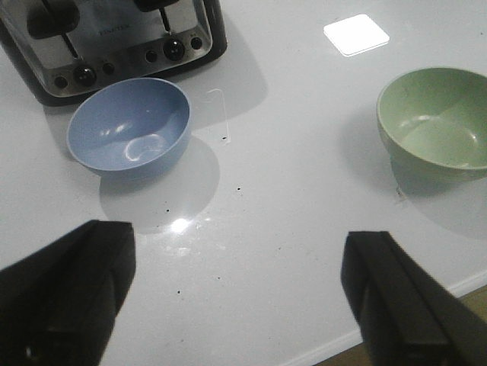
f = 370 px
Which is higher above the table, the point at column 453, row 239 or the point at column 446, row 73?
point at column 446, row 73
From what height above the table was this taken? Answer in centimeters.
33.4
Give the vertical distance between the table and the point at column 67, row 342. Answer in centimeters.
26.2
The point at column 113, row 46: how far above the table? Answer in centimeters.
7.2
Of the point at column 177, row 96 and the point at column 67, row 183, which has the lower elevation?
point at column 67, row 183
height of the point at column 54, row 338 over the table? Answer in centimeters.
26.3
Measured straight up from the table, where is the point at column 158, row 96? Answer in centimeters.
3.8
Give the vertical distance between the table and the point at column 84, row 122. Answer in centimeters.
4.7
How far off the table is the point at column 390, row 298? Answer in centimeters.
25.0
